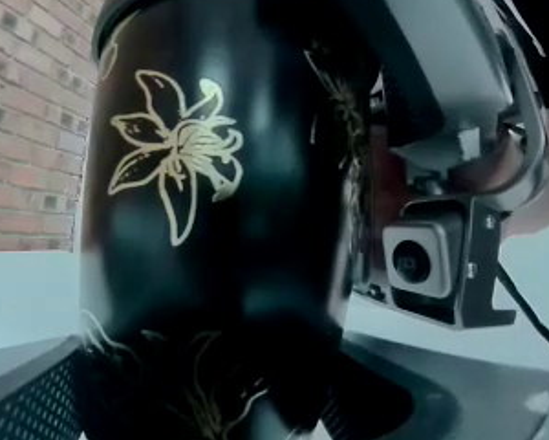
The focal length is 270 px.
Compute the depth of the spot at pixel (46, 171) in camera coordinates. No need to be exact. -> That's 55 centimeters.
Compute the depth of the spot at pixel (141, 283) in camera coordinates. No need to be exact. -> That's 7 centimeters.
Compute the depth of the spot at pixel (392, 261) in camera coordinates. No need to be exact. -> That's 11 centimeters.
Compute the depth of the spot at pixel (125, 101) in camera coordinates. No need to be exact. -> That's 7 centimeters.
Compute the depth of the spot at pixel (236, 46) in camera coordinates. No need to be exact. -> That's 7 centimeters.
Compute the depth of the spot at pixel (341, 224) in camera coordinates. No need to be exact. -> That's 9 centimeters.
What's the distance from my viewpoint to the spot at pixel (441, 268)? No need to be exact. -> 10 centimeters, roughly.
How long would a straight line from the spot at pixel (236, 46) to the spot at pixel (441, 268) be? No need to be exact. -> Around 10 centimeters.
